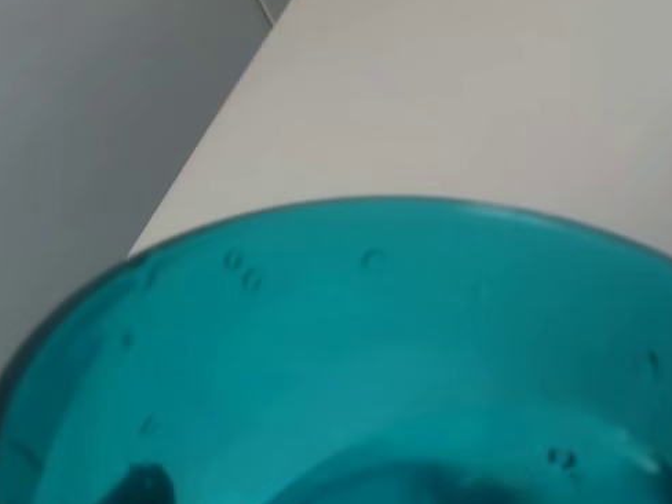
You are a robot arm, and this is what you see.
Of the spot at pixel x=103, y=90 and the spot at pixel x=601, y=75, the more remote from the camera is the spot at pixel x=103, y=90.
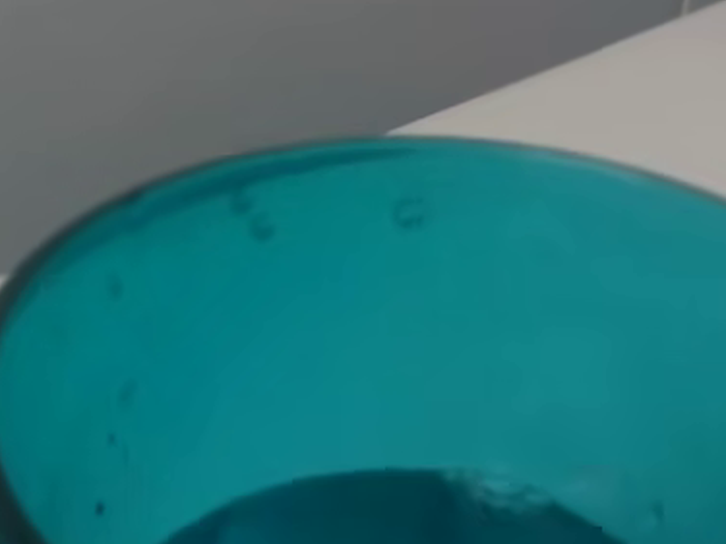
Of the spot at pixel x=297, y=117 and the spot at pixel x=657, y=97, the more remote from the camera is the spot at pixel x=297, y=117.
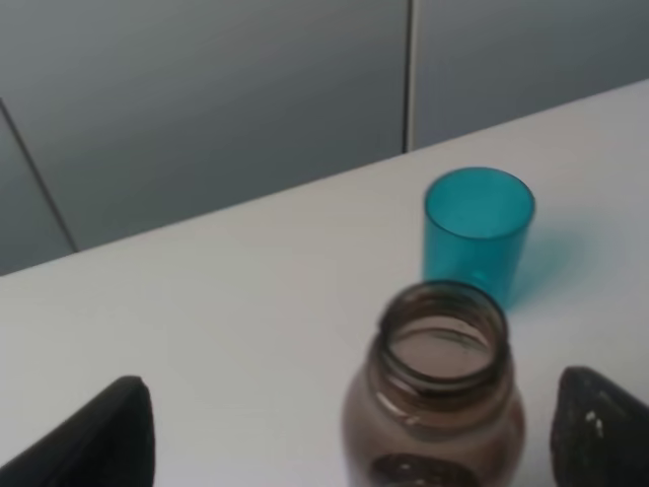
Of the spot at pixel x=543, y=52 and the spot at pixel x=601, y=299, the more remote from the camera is the spot at pixel x=543, y=52.
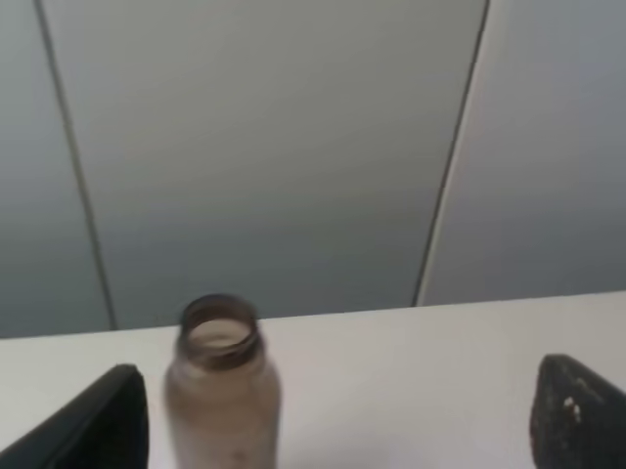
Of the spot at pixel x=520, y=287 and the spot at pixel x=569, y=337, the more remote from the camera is the spot at pixel x=520, y=287.
